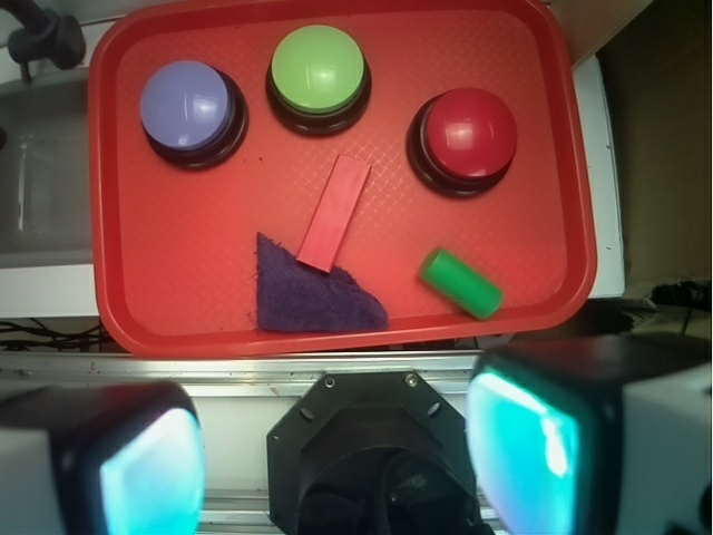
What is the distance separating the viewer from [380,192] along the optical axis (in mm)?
306

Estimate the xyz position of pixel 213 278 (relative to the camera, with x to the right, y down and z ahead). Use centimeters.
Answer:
(-10.3, 0.4, 30.2)

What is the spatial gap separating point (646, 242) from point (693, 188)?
0.206ft

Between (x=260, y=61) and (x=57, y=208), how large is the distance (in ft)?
0.717

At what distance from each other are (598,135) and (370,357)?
0.298 metres

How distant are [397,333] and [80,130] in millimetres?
326

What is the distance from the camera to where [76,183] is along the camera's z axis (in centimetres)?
30.6

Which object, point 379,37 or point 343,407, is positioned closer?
point 343,407

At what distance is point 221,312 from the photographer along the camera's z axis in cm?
30.2

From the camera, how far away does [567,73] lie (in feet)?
0.991

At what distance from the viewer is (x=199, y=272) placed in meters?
0.302

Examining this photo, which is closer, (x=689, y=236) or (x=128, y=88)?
(x=689, y=236)

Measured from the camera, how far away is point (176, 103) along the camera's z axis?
0.907 ft

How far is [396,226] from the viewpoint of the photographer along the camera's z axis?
12.04 inches

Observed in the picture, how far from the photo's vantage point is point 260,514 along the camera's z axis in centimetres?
28.2

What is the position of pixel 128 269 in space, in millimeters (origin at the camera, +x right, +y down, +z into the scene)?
(-176, -3, 302)

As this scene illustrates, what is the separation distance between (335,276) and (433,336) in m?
0.092

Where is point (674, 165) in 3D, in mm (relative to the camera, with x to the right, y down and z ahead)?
(273, -87, 271)

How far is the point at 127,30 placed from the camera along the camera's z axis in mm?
303

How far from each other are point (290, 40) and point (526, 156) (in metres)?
0.219
